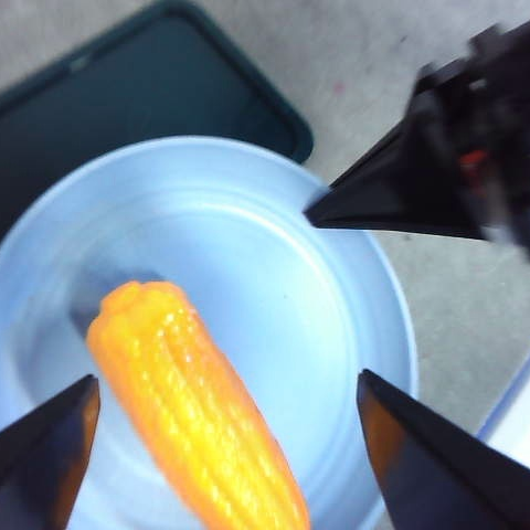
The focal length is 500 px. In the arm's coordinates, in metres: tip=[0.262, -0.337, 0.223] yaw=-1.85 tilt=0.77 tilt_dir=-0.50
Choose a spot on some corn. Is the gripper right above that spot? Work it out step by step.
Corn: pixel (190, 410)
Where the gripper would land: (186, 421)
Error right in the image ≈ 0.001 m
Error up in the image ≈ 0.004 m
Image right, in the arm's axes = (cos(yaw), sin(yaw)) = (cos(-1.85), sin(-1.85)) = (-0.276, -0.961)
Image up, in the arm's axes = (-sin(yaw), cos(yaw)) = (0.961, -0.276)
Move = error right × image right + error up × image up = 0.001 × (-0.276, -0.961) + 0.004 × (0.961, -0.276) = (0.004, -0.002) m
Goal = tip + move = (0.262, -0.337) + (0.004, -0.002) = (0.266, -0.339) m
Length of the move = √(0.004² + (-0.002)²) = 0.004 m
Lined up (within 0.02 m)? 0.004 < 0.02, so yes
